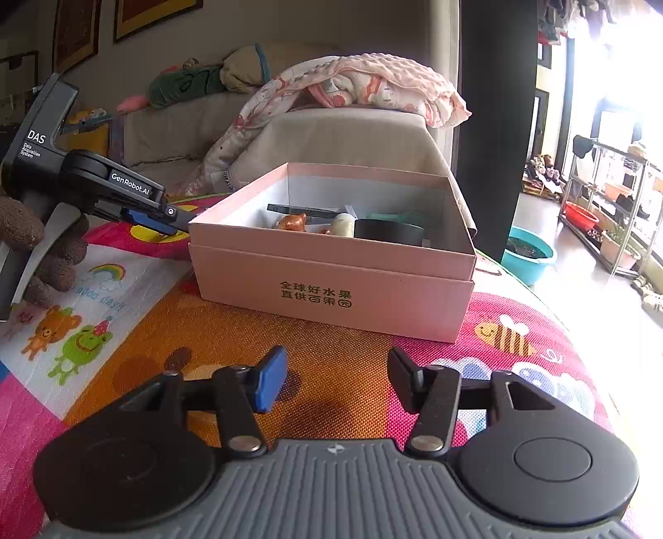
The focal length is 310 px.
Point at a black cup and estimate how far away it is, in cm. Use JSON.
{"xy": [367, 229], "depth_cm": 19.8}
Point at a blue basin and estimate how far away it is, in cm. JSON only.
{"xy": [528, 270], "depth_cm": 113.4}
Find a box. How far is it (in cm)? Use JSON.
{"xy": [406, 290], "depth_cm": 18.7}
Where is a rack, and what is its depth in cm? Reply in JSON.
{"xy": [595, 193], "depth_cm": 162.9}
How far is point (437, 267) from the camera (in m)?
0.177
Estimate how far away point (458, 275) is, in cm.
17.6
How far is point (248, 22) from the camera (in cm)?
97.5
